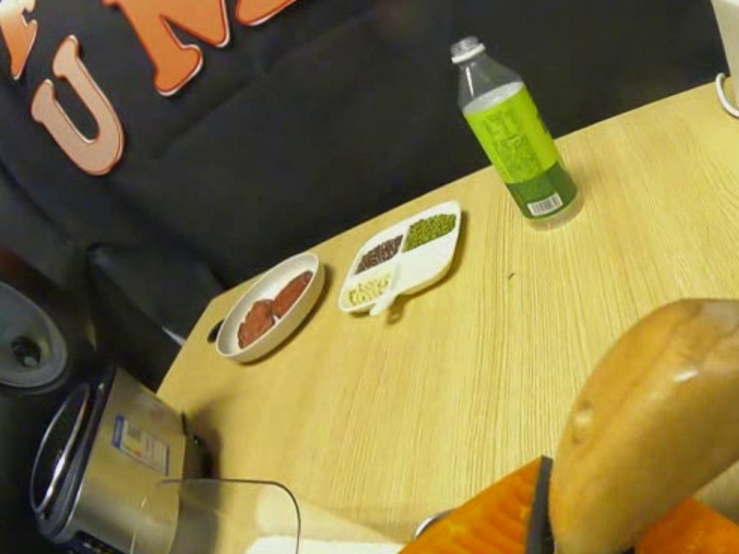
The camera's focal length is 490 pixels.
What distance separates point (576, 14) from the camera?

around 48.2 centimetres

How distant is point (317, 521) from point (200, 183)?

around 68.6 centimetres

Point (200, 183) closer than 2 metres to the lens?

yes

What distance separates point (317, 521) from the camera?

around 33.9 centimetres

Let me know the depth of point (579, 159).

around 49.1 centimetres

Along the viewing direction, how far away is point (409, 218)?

around 61.7 centimetres

